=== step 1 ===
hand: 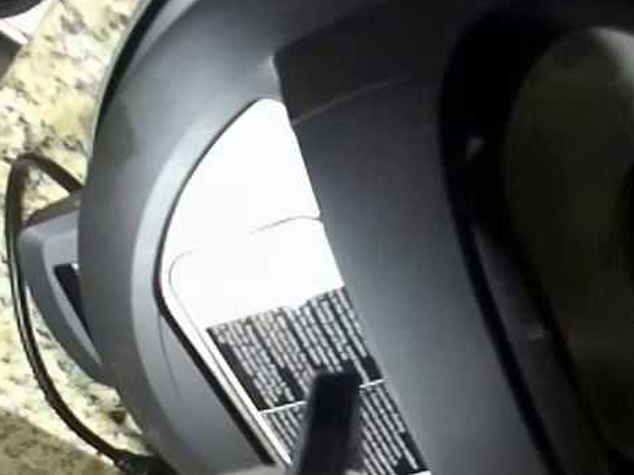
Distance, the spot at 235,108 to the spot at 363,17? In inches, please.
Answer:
1.4 inches.
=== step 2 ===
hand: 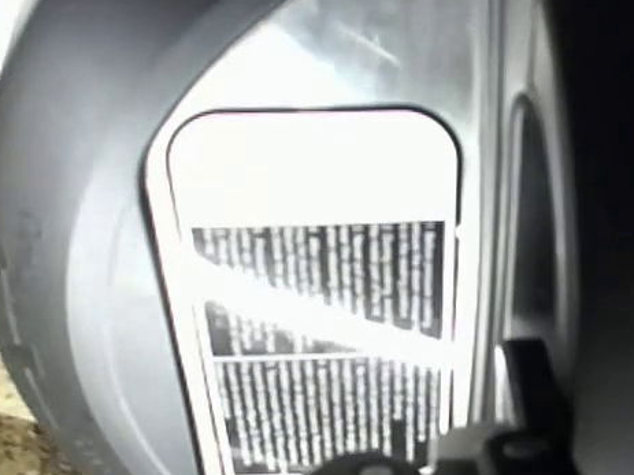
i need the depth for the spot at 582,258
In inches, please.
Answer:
5.0 inches.
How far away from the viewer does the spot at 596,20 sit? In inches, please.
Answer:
4.8 inches.
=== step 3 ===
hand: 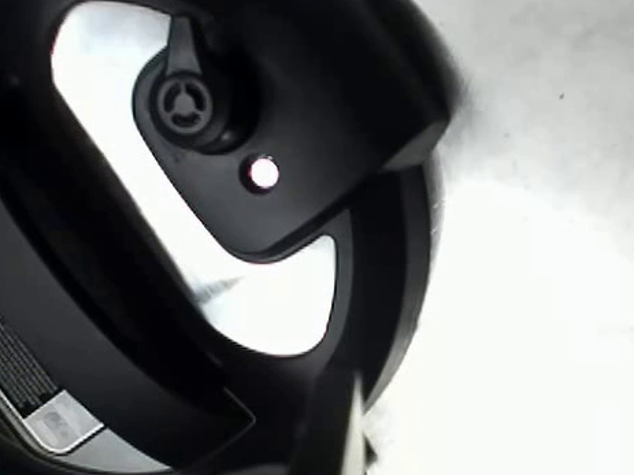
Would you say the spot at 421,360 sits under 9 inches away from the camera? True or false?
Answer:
False.
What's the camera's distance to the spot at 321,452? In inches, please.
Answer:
5.1 inches.
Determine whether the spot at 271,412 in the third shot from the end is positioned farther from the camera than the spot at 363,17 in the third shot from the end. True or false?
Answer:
True.
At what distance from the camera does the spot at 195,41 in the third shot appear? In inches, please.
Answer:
12.9 inches.
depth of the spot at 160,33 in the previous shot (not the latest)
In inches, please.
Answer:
6.0 inches.
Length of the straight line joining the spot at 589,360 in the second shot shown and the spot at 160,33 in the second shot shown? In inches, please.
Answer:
3.0 inches.
